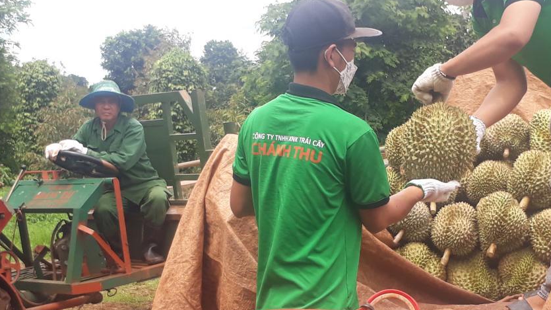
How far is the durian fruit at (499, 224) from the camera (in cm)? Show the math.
Edge pixels: (495, 191), (495, 258)
Actual span: about 33.5 cm
Span in pixels = 258 - 191 = 67 px
Focal length: about 770 px
Depth = focal length * actual span / span in pixels = 770 * 33.5 / 67 = 385.0 cm
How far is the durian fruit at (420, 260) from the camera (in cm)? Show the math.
Edge pixels: (397, 248), (444, 278)
Actual span: about 29.2 cm
Span in pixels = sqrt((444 - 397)^2 + (278 - 248)^2) = 56 px
Depth = focal length * actual span / span in pixels = 770 * 29.2 / 56 = 401.5 cm
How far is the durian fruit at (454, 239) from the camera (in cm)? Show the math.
Edge pixels: (446, 205), (446, 265)
Actual span: about 31.1 cm
Span in pixels = 265 - 205 = 60 px
Depth = focal length * actual span / span in pixels = 770 * 31.1 / 60 = 399.1 cm
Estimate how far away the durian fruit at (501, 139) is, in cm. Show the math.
Edge pixels: (479, 143), (528, 142)
Actual span: about 27.2 cm
Span in pixels = sqrt((528 - 479)^2 + (143 - 142)^2) = 49 px
Depth = focal length * actual span / span in pixels = 770 * 27.2 / 49 = 427.4 cm
